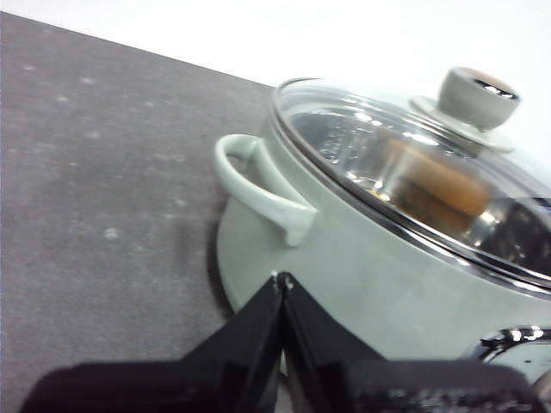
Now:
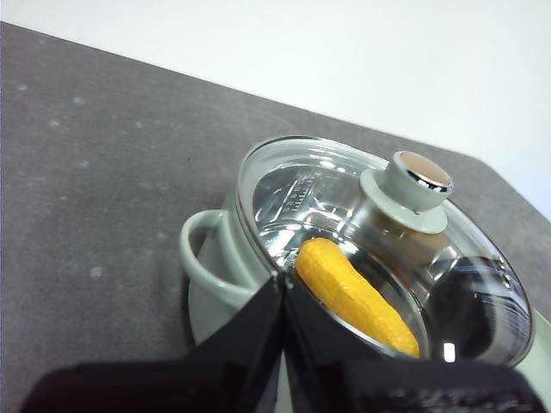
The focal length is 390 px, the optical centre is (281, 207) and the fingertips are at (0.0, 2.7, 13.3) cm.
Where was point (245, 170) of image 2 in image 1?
[280, 101]
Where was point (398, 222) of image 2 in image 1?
[463, 136]
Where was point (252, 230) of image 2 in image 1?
[299, 143]
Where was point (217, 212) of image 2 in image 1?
[251, 139]
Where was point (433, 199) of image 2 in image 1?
[501, 110]
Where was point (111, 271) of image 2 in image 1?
[128, 233]
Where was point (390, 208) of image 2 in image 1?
[453, 124]
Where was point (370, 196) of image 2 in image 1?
[427, 115]
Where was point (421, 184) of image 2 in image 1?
[490, 90]
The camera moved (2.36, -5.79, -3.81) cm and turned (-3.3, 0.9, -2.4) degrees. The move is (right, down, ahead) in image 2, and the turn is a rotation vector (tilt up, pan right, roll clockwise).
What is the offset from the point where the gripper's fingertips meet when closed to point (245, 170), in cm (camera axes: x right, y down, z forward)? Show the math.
In image 1: (280, 101)
Lens distortion: small
Without the rotation = (280, 101) rotated by (3.3, -0.9, 2.4) degrees = (279, 76)
Parallax in y = 76 − 170 = -94 px
Pixels from centre = 76 − 207 = -131 px
Depth = (focal length × move down − pixels from centre × move ahead) ÷ parallax = (390 × (-5.79) − (-131) × (-3.81)) ÷ (-94) = (-2258.1 − 499.11) ÷ (-94) = -2757.21 ÷ (-94) = 29.3 cm
Right of the camera = (x − centre x) × depth ÷ focal length = (245 − 281) × 29.3 ÷ 390 = -2.7 cm
Down from the camera = (y − centre y) × depth ÷ focal length = (170 − 207) × 29.3 ÷ 390 = -2.8 cm
From the fingertips = (right, down, depth) − fingertips = (-2.7, -2.8, 29.3) − (0.0, 2.7, 13.3) = (-2.7, -5.5, 16.0) cm
Between the fingers? no
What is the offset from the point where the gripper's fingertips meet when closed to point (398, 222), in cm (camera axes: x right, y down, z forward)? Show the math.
In image 1: (463, 136)
Lens distortion: small
Without the rotation = (463, 136) rotated by (3.3, -0.9, 2.4) degrees = (461, 121)
Parallax in y = 121 − 222 = -101 px
Pixels from centre = 121 − 207 = -86 px
Depth = (focal length × move down − pixels from centre × move ahead) ÷ parallax = (390 × (-5.79) − (-86) × (-3.81)) ÷ (-101) = (-2258.1 − 327.66) ÷ (-101) = -2585.76 ÷ (-101) = 25.6 cm
Right of the camera = (x − centre x) × depth ÷ focal length = (398 − 281) × 25.6 ÷ 390 = 7.7 cm
Down from the camera = (y − centre y) × depth ÷ focal length = (222 − 207) × 25.6 ÷ 390 = 1.0 cm
From the fingertips = (right, down, depth) − fingertips = (7.7, 1.0, 25.6) − (0.0, 2.7, 13.3) = (7.7, -1.7, 12.3) cm
Between the fingers? no
